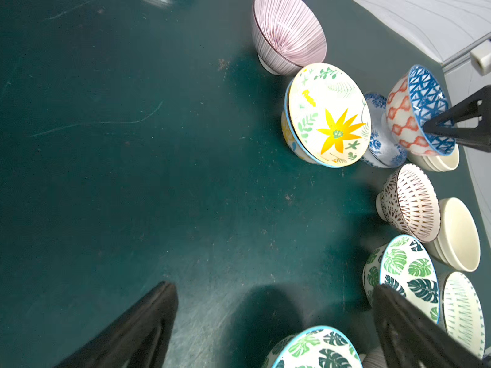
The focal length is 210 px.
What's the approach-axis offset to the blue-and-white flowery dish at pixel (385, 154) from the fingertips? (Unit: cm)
25 centimeters
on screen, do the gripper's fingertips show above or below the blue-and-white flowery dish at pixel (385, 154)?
below
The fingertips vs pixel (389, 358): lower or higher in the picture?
higher
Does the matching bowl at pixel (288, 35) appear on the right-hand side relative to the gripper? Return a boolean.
true
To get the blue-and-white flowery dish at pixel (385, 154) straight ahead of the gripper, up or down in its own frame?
down
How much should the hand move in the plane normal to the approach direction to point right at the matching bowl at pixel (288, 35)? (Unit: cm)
right: 2 centimeters, up: 13 centimeters
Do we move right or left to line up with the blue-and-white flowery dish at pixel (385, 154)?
right
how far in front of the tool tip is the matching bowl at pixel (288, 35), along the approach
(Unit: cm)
30 centimeters
